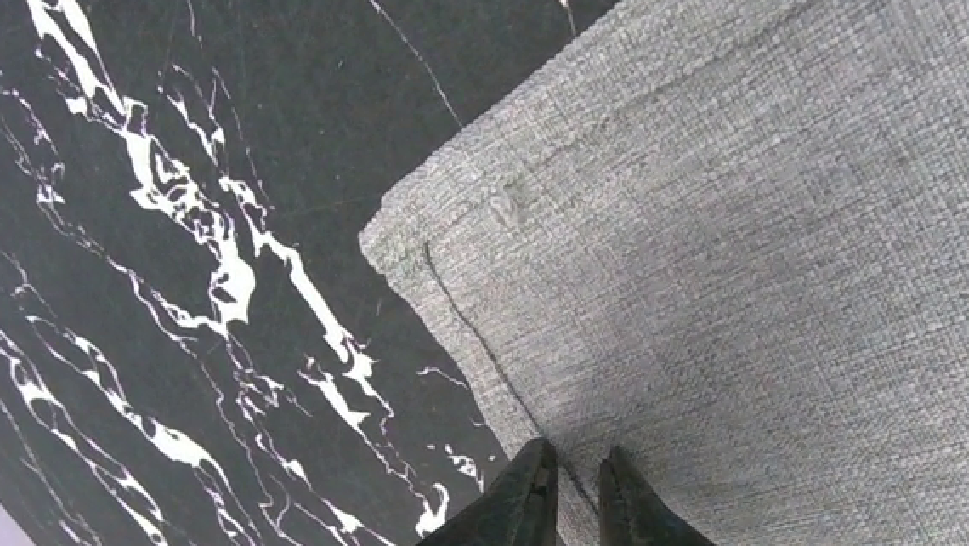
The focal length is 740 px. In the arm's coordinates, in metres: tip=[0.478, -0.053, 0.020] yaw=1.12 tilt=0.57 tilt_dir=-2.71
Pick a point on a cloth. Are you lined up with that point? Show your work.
Cloth: pixel (867, 242)
Spot straight below the gripper: (585, 444)
Error right in the image ~ 0.047 m
Error up in the image ~ 0.053 m
Image right, in the arm's axes = (cos(yaw), sin(yaw)) = (cos(1.12), sin(1.12)) = (0.436, 0.900)
Image up, in the arm's axes = (-sin(yaw), cos(yaw)) = (-0.900, 0.436)
Move = error right * image right + error up * image up = 0.047 * (0.436, 0.900) + 0.053 * (-0.900, 0.436) = (-0.027, 0.065) m
Target = tip + move = (0.478, -0.053) + (-0.027, 0.065) = (0.451, 0.012) m
Distance to move = sqrt((-0.027)**2 + 0.065**2) = 0.070 m
Lined up (within 0.02 m)? 0.070 >= 0.02, so no
